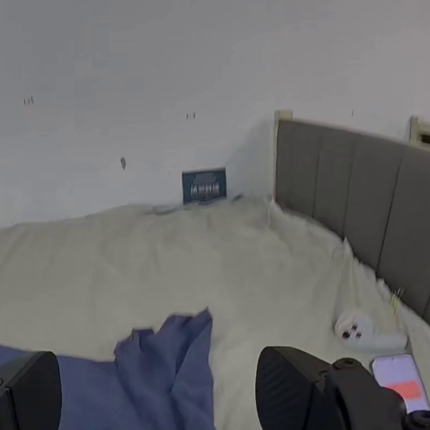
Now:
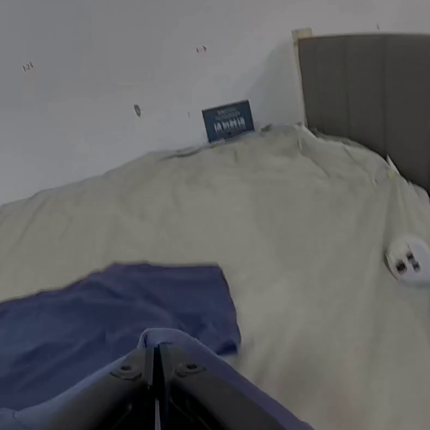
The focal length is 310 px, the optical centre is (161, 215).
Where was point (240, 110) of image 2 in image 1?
[216, 177]
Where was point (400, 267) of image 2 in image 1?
[345, 335]
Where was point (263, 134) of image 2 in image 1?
[234, 203]
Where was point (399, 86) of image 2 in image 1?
[363, 182]
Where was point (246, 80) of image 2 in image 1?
[226, 150]
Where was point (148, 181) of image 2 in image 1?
[127, 233]
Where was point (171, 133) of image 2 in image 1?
[149, 189]
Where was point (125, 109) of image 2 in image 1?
[110, 159]
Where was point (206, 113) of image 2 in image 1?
[185, 175]
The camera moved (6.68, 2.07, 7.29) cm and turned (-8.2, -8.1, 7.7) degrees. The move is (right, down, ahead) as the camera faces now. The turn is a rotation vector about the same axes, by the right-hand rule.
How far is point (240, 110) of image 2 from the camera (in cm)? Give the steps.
In image 1: (216, 177)
Lens distortion: too large to triangulate
Depth ≈ 106.7 cm
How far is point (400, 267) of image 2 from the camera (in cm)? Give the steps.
In image 1: (345, 335)
Lens distortion: too large to triangulate
Depth ≈ 33.4 cm
